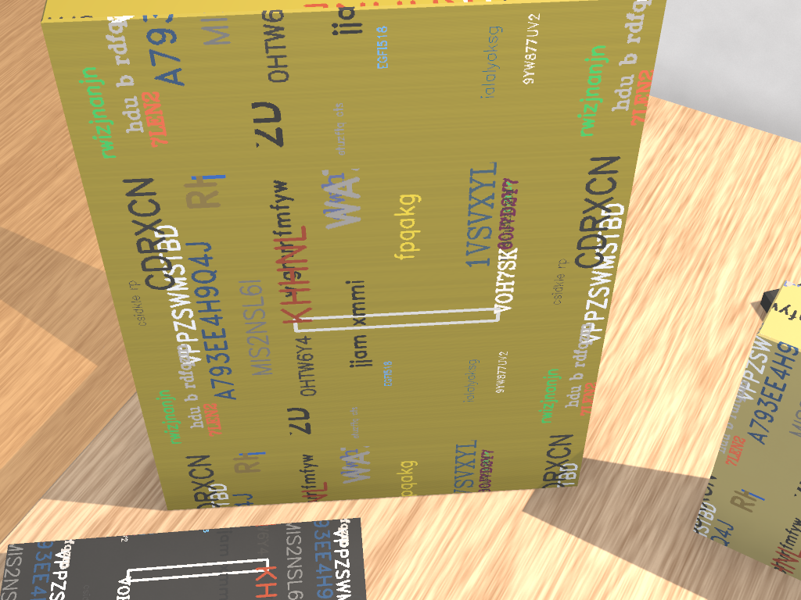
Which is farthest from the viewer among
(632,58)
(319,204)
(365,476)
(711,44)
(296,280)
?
(711,44)

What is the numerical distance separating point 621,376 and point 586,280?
178 millimetres

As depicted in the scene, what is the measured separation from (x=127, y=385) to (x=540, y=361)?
4.215 feet

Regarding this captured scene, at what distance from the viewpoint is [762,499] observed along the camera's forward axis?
56.2 cm

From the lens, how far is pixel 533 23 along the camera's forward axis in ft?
1.358

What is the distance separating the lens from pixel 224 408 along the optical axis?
55.7cm

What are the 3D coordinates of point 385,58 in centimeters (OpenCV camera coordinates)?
(-0.5, -8.4, 42.0)

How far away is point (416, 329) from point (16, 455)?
4.171 ft

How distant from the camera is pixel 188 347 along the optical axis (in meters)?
0.524

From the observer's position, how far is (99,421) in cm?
170.0

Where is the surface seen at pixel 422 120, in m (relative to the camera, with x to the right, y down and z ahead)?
(0.008, -0.066, 0.441)

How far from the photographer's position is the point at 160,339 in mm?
519

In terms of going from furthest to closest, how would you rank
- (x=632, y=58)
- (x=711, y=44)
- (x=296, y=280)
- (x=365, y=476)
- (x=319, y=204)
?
(x=711, y=44), (x=365, y=476), (x=296, y=280), (x=319, y=204), (x=632, y=58)

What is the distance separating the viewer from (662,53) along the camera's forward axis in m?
0.821

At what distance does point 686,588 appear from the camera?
58.4 centimetres

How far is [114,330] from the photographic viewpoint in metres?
1.816

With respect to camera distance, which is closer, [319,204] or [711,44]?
[319,204]

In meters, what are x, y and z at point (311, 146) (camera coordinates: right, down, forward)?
(-0.033, -0.057, 0.447)

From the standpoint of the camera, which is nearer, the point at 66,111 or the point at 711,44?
the point at 66,111

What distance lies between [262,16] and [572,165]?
0.134 m

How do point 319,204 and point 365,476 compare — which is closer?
point 319,204

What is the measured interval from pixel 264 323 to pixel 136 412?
17.4 centimetres

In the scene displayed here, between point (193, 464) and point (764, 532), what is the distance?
0.277 meters
